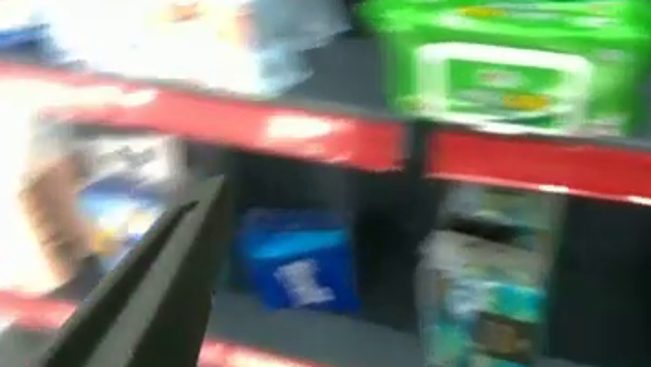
What's the distance to the green wipes pack located at (x=523, y=52) from the camera position? No need to be exact. Write numbers in words.
forty-two centimetres
What is the true 3D distance from pixel (x=519, y=193) to pixel (x=510, y=66)? No need to be exact. Write numbers in words.
thirty-two centimetres
Which one is less deep in the scene, pixel (x=402, y=208) or pixel (x=519, y=193)?
pixel (x=519, y=193)
What's the z-distance of pixel (x=382, y=140) from the camera? No need to be exact. Write numbers in words.
fifty-one centimetres
How far away from the viewer does pixel (x=510, y=66) sit? No need to be exact. Write numbers in words.
forty-three centimetres
What's the camera's distance to pixel (x=525, y=37)? No need to be exact. Write numbers in words.
forty-one centimetres
Pixel (x=639, y=164) or pixel (x=83, y=232), farther from camera?
pixel (x=83, y=232)
